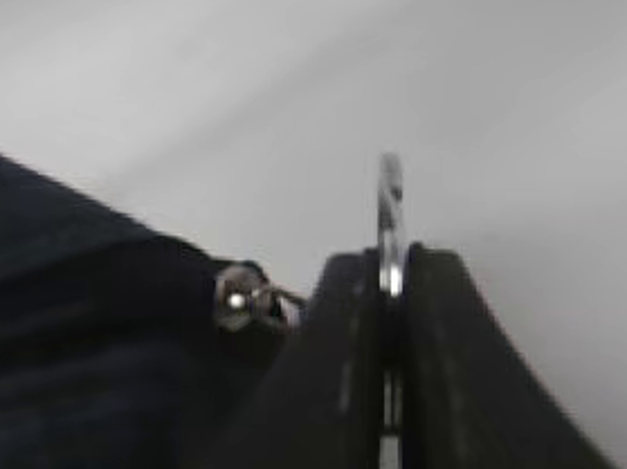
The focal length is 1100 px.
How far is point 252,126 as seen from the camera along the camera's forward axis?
0.323 meters

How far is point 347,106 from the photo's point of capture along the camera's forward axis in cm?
31.6

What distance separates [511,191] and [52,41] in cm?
16.4

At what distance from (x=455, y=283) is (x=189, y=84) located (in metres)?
0.241

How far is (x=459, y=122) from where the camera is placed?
30.3 cm

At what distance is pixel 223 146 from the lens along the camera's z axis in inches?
12.73

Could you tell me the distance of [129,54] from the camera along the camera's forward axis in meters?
0.352

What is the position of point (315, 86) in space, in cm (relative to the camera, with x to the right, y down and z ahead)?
(0.0, -4.4, 32.4)

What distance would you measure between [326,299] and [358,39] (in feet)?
0.765

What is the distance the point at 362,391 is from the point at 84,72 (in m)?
0.280

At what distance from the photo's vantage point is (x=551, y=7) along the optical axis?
31.8 cm

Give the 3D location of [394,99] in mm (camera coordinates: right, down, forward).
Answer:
(23, -38, 313)

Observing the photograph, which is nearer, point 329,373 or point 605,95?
point 329,373

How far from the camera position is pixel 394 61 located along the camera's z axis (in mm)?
321

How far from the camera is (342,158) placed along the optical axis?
0.307m

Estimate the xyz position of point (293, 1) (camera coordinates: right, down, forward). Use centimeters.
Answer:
(-0.7, -7.4, 34.5)

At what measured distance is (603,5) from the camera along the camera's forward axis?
1.027 ft

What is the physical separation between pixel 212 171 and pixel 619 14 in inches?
4.97

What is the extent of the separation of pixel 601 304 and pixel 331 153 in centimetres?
8.7
